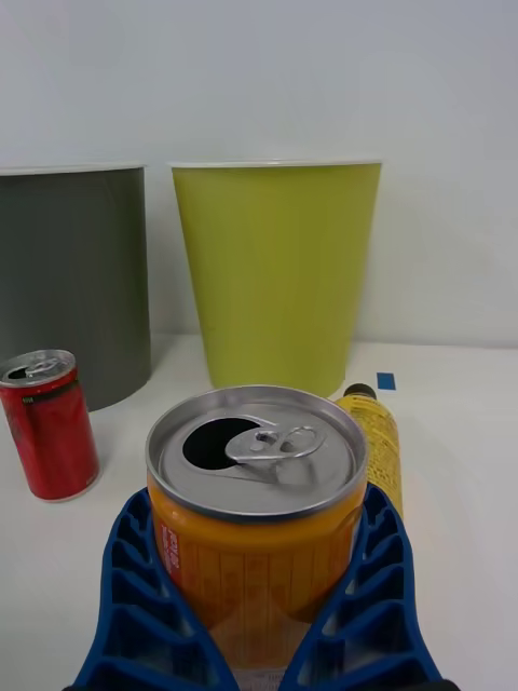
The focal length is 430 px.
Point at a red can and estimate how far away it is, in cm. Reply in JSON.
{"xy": [43, 404], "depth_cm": 28.3}
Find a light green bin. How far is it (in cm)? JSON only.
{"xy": [275, 272], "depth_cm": 35.9}
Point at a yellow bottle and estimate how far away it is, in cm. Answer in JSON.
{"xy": [383, 466], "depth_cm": 26.1}
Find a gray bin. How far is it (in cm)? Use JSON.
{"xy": [76, 260], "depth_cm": 35.7}
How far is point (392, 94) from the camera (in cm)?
43.8
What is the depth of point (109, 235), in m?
0.370
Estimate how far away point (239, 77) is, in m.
0.449
